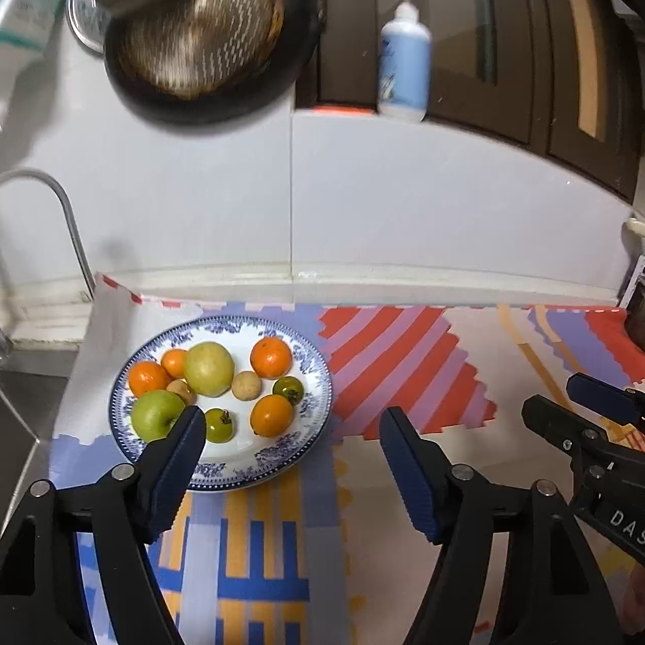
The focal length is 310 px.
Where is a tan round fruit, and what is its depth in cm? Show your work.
Pixel: (246, 385)
Edges: (231, 386), (262, 386)
Size in the image = 262 − 231 = 31 px
Physical size ≈ 2.8 cm
Distance from the camera = focal length × physical size ÷ size in the image = 310 × 2.8 ÷ 31 = 28.0 cm
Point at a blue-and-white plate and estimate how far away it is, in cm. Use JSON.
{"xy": [319, 417], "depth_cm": 26.0}
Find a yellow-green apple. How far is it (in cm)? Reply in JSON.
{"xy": [208, 368], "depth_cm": 27.2}
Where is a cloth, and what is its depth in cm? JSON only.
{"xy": [397, 361], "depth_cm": 33.0}
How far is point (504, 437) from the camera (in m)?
0.242
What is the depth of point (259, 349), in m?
0.298
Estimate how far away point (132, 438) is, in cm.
23.7
